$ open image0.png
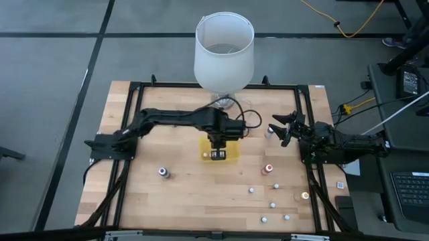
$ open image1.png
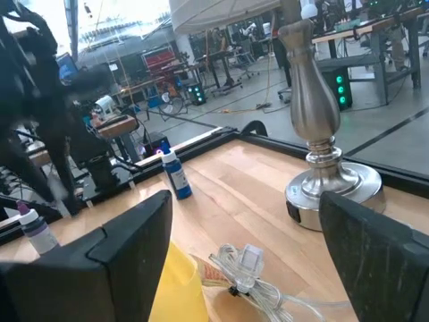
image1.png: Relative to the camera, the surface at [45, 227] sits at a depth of 20.3 inches.
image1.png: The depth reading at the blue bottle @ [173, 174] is 22.5 inches.
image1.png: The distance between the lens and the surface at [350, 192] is 14.7 inches.
